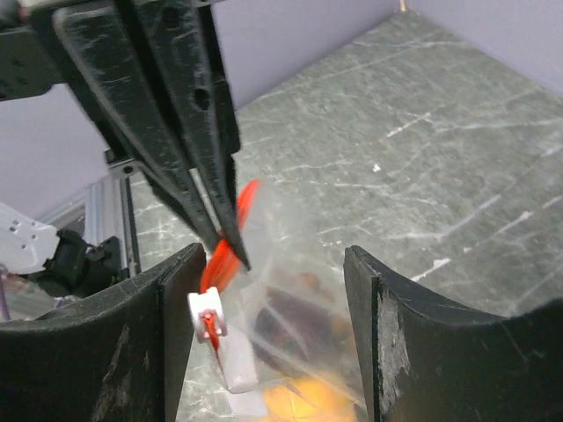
Compute the depth of the spot at pixel (224, 109) in camera coordinates.
about 19.0 cm

What's the spatial distance between the spot at pixel (400, 38) and the spot at pixel (432, 134)?
about 26.6 cm

Which object has the greater depth, the spot at pixel (386, 321) or the spot at pixel (400, 38)?
the spot at pixel (400, 38)

What's the distance between the spot at pixel (133, 97) and the spot at pixel (46, 251)?
about 44.9 cm

i need the depth for the spot at pixel (46, 251)
about 47.8 cm

which one is more distant the spot at pixel (432, 134) or the spot at pixel (133, 97)
the spot at pixel (432, 134)

